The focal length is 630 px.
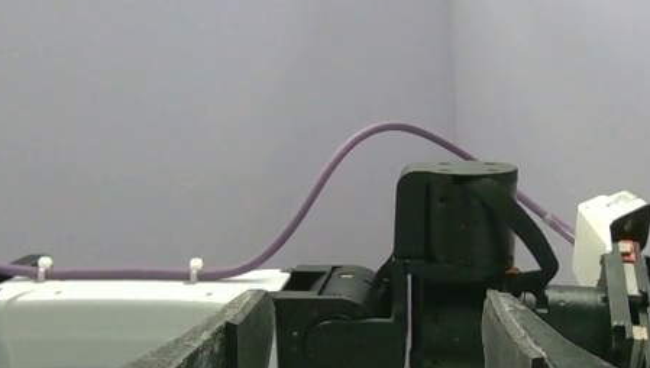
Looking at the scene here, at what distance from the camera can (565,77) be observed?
2.757 feet

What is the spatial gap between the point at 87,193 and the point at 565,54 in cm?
63.8

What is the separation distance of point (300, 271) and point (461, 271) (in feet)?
0.348

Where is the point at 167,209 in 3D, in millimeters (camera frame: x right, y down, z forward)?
(-199, 34, 832)

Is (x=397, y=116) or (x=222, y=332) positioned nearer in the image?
(x=222, y=332)

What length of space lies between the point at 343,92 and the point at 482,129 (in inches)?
9.23

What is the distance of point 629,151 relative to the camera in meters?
0.768

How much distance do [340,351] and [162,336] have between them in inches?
4.19

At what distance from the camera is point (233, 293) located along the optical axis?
1.225 feet

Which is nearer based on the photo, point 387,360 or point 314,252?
point 387,360

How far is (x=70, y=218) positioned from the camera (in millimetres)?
779

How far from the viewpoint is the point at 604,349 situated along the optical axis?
319 mm

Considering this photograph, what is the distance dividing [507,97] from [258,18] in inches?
14.94

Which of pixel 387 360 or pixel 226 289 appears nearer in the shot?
pixel 387 360

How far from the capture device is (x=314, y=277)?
39.6 centimetres

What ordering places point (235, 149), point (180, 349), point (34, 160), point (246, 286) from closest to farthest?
point (180, 349)
point (246, 286)
point (34, 160)
point (235, 149)

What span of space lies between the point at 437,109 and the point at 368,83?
0.462ft

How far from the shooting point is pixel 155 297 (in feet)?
1.230

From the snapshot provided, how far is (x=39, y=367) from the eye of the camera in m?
0.389

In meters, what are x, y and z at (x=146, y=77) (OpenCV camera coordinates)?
(-0.213, -0.128, 0.806)

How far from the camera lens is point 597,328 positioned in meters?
0.324

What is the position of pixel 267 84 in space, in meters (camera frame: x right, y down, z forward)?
(-0.075, -0.134, 0.882)

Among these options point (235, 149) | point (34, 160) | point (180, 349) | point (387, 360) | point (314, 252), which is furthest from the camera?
point (314, 252)
